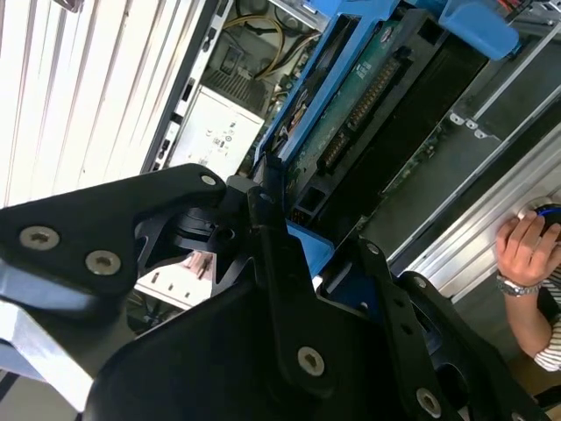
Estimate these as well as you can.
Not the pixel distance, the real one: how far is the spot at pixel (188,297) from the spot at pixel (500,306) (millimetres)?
1935 mm
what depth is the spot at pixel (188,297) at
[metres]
0.783 m
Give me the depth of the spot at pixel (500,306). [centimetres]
197.5 cm
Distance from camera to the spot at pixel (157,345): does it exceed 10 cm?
no
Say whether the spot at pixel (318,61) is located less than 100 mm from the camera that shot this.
no
